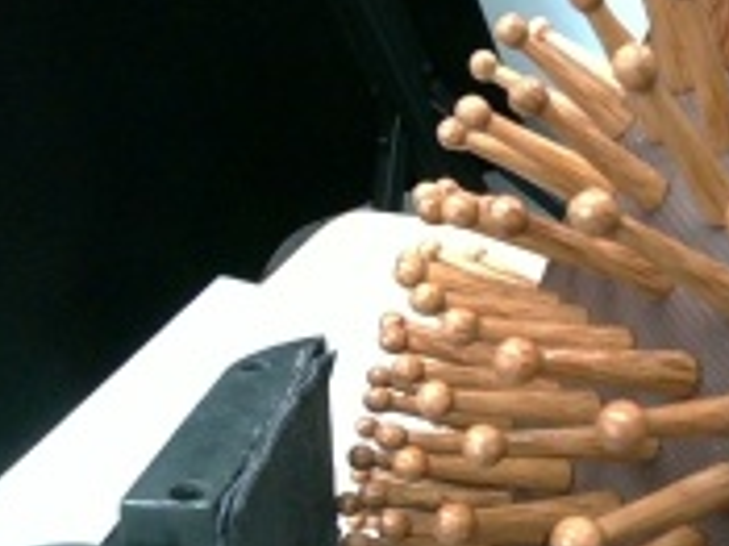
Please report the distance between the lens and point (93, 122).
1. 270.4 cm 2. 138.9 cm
2. 138.9 cm
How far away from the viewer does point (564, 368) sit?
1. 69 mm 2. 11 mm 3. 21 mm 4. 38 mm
1. 69 mm
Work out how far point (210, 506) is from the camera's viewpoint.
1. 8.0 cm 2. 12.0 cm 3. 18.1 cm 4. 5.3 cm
1. 8.0 cm
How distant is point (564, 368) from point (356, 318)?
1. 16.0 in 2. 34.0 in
1. 16.0 in
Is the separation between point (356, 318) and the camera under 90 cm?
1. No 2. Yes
2. Yes
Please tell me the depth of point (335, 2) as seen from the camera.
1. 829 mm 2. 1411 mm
2. 1411 mm
